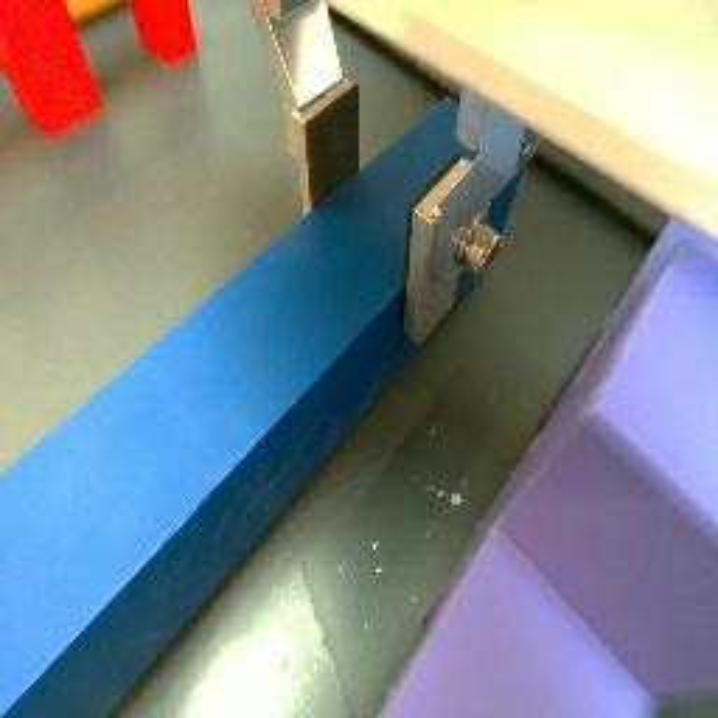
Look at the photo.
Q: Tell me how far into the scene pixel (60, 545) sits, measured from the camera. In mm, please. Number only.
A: 88
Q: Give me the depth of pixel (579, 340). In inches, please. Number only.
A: 7.2
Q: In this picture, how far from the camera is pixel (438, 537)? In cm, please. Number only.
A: 14.6
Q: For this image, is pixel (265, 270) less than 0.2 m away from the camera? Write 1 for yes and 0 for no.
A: 1
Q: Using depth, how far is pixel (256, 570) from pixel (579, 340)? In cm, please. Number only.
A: 14.5
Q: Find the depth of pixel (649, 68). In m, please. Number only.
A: 0.050
